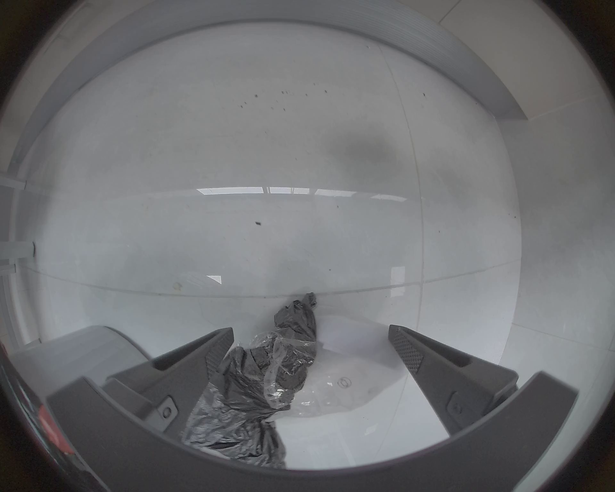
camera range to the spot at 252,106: 145 millimetres
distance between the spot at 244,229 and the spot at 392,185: 168 millimetres
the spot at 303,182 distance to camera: 156 millimetres
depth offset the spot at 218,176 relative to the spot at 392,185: -34 millimetres
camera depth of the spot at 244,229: 146 millimetres
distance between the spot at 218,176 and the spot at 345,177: 127 millimetres
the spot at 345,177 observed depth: 163 millimetres
